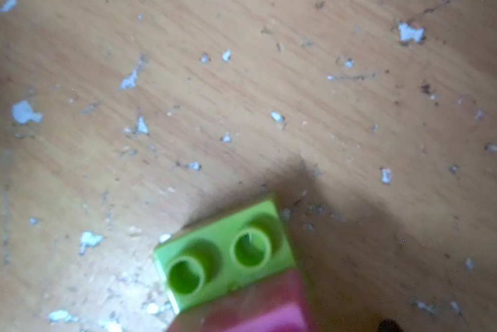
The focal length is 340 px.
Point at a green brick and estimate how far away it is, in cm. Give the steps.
Pixel: (225, 253)
Edges: (162, 279), (285, 230)
Size in pixels = √((285 - 162)² + (279 - 230)²) = 132 px
True size ≈ 3.1 cm
Distance from the camera = focal length × true size / size in pixels = 340 × 3.1 / 132 = 8.0 cm
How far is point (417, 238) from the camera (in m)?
0.098
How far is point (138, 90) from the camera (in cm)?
10.1
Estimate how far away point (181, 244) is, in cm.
8.4
